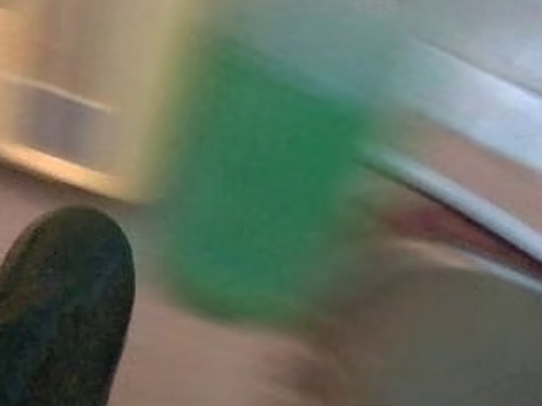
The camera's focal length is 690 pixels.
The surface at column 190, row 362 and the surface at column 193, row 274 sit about 0.024 meters from each other.
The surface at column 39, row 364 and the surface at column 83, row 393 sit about 0.014 meters from each other.
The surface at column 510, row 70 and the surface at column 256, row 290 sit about 0.202 meters from each other.
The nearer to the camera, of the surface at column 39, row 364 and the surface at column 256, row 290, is the surface at column 39, row 364.
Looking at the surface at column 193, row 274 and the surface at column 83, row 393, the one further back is the surface at column 193, row 274.
